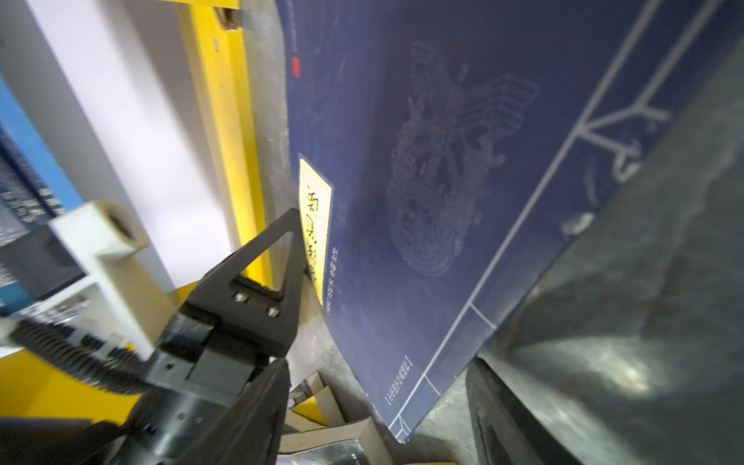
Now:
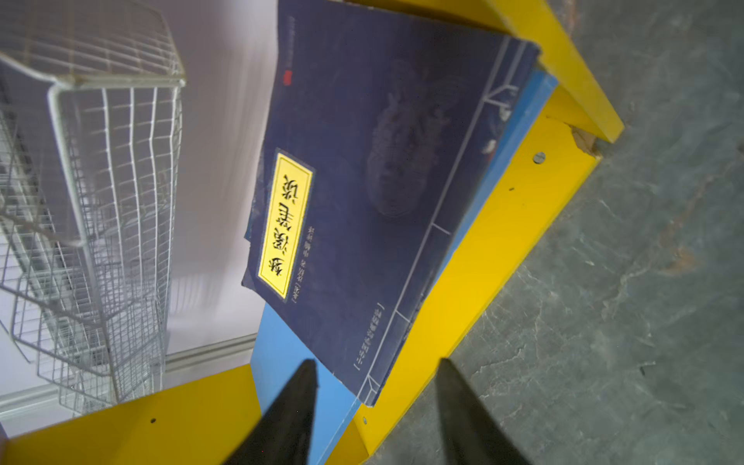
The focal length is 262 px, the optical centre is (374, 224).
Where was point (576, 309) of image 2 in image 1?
[274, 178]
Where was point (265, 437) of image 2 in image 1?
on the gripper
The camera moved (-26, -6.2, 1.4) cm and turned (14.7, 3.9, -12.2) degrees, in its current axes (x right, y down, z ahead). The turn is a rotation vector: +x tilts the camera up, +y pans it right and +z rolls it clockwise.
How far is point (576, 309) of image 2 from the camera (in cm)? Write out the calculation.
Match in image 1: (274, 178)
Lens distortion: small
Without the rotation = (274, 178) rotated by (-14.7, -3.9, 12.2) degrees = (261, 223)
Parallax in x = 261 − 576 = -315 px
Pixels from centre = 261 − 374 = -113 px
Depth = (focal length × move right − pixels from centre × move ahead) / parallax = (262 × (-26) − (-113) × 1.4) / (-315) = (-6812 − (-158.2)) / (-315) = -6653.8 / (-315) = 21.1 cm
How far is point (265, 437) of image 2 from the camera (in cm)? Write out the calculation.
Match in image 1: it moves with the camera, so can't triangulate
Depth by eye ≈ 6.1 cm
